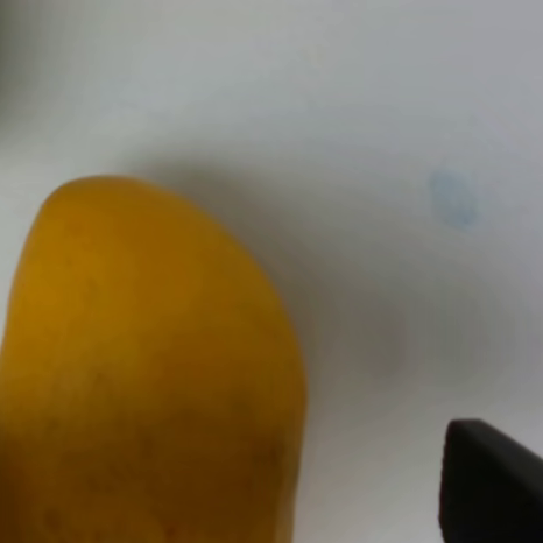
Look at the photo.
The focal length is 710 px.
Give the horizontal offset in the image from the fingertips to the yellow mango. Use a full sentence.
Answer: Measured left/right from the fingertips, the yellow mango sits 0.8 cm left.
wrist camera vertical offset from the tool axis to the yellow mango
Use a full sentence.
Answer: For the arm to point straight at the yellow mango, its up/down shift in the gripper's own frame is 1.1 cm up.
